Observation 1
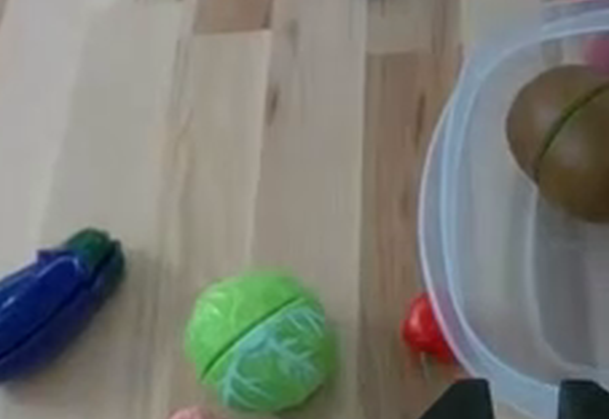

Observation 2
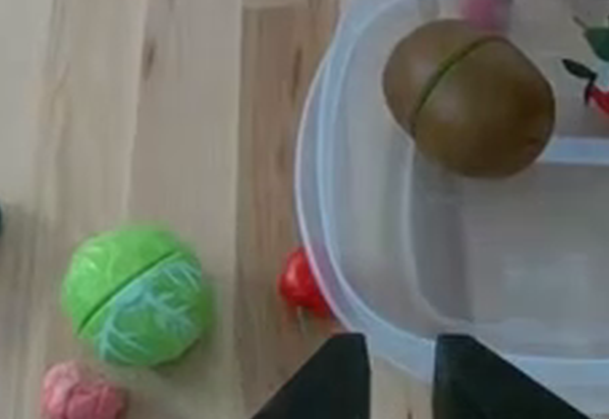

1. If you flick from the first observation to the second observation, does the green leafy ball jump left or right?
Left.
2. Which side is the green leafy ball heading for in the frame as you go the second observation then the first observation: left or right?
Right.
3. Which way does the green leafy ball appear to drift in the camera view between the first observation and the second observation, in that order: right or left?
Left.
